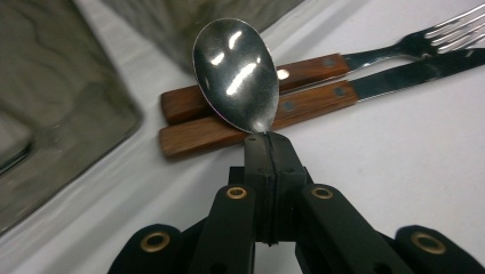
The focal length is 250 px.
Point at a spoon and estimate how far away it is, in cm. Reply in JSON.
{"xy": [237, 74], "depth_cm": 9.5}
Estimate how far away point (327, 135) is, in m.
0.12
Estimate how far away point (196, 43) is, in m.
0.09
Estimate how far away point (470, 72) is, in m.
0.14
